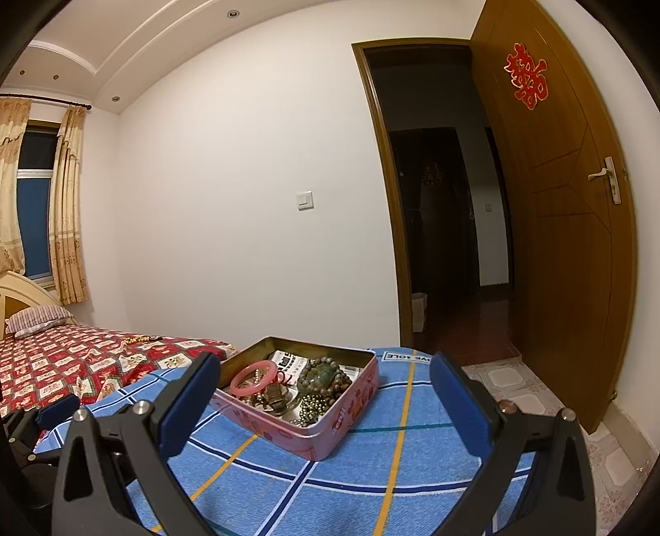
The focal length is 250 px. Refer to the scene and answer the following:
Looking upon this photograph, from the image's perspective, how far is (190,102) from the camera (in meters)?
1.404

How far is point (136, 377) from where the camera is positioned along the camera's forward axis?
39.4cm

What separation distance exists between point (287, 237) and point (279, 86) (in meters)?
1.019

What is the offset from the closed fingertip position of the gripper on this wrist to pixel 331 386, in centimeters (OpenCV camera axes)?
(1.0, 8.9, 15.4)

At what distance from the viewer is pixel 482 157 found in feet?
7.661

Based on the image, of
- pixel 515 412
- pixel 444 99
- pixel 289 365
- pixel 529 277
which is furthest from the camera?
pixel 444 99

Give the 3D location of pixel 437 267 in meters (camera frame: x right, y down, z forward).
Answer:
(1.344, -0.158, 2.717)

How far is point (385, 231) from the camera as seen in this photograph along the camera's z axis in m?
1.278

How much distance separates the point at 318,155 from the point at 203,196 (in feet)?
2.679

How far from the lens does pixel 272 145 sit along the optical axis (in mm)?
1330

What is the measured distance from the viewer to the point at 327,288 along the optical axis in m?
1.402

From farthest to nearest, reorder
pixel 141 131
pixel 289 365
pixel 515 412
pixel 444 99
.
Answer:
pixel 444 99 → pixel 141 131 → pixel 289 365 → pixel 515 412

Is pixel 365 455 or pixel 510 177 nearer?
pixel 365 455

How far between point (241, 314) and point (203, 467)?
1435mm

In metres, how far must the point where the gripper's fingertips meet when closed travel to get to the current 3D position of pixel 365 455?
0.149

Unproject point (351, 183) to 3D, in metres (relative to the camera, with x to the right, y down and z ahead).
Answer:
(0.155, -0.522, 1.273)

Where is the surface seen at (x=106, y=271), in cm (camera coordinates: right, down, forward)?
(-202.7, -9.7, 172.5)

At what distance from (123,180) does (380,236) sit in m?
2.316

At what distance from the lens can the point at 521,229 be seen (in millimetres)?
1126

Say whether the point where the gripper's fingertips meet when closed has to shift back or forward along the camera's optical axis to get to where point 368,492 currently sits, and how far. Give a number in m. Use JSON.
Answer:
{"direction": "forward", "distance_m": 0.019}

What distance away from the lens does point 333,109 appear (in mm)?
1209

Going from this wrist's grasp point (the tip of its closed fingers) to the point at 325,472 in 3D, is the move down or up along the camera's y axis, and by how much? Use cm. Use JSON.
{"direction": "down", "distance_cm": 13.7}

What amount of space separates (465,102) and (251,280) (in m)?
3.268

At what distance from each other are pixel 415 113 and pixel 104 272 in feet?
12.463

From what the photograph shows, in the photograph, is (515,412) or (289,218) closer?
(515,412)

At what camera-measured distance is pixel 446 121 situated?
235.3cm

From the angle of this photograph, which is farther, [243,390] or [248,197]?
[248,197]
